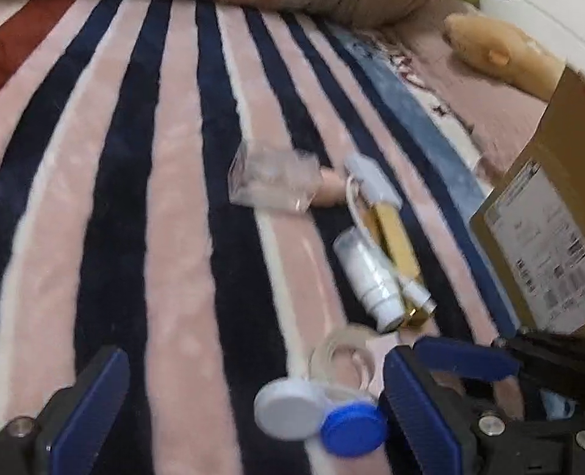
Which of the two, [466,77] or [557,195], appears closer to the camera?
[557,195]

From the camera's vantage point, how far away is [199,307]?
17.5 cm

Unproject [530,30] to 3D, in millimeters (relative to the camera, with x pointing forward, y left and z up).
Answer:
(731, -646, 546)

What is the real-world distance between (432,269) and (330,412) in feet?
0.494

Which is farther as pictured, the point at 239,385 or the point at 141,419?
the point at 239,385

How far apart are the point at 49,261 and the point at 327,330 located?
0.149m

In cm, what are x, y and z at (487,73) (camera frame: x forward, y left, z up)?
(49.4, -31.3, 25.8)

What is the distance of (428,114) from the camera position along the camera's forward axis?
1.508ft

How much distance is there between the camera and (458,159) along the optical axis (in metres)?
0.399

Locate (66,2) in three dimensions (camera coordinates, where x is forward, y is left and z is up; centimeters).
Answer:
(36.0, 29.3, 32.1)

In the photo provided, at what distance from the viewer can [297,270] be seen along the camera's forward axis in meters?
0.213

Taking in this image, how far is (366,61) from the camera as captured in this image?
52.0 cm

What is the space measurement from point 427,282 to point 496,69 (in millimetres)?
418

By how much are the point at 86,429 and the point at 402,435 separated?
0.151m

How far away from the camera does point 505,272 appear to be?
282 mm

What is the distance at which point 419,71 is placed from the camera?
571 mm

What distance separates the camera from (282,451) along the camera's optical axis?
0.144 m

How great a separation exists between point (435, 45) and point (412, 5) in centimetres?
9.5

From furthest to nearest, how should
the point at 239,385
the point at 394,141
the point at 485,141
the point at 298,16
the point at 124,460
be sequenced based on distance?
the point at 298,16 > the point at 485,141 > the point at 394,141 > the point at 239,385 > the point at 124,460

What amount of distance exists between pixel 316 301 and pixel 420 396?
0.117 metres

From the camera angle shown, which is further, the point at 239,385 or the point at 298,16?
the point at 298,16

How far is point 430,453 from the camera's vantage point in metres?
0.076

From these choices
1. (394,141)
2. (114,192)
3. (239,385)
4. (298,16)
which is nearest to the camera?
(239,385)
